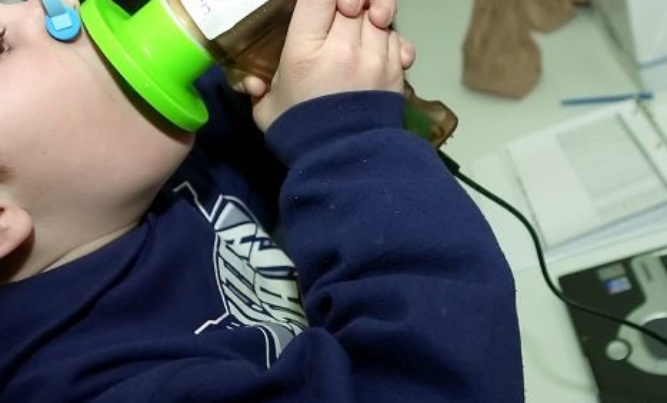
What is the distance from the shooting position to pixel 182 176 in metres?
0.87

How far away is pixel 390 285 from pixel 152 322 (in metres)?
0.21

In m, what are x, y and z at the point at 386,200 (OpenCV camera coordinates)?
(0.04, 0.00, 0.57)

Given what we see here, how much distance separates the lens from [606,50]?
1.29 metres

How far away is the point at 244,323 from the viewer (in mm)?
708

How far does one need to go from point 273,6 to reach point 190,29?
2.8 inches

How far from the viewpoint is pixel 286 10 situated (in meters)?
0.63

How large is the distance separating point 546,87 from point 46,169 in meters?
0.83

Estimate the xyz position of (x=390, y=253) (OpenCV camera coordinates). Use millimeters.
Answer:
(40, 36, 564)

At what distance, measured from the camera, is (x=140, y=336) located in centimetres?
63

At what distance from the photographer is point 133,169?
2.24ft

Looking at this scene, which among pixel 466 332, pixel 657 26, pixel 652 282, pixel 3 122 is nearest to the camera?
pixel 466 332

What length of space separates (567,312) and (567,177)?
0.23 meters

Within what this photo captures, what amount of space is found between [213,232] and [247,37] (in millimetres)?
239

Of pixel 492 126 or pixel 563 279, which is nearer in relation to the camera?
pixel 563 279

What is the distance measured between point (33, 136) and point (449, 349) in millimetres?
354

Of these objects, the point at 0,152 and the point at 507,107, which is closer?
the point at 0,152

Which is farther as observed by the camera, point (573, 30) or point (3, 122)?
point (573, 30)

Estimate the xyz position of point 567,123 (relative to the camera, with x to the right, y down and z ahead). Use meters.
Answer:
(0.32, -0.11, 1.12)

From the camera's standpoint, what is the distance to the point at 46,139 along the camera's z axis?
0.65 meters

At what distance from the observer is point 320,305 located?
0.60 metres

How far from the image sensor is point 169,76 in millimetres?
656

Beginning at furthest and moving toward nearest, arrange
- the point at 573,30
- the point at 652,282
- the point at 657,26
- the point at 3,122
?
the point at 573,30
the point at 657,26
the point at 652,282
the point at 3,122
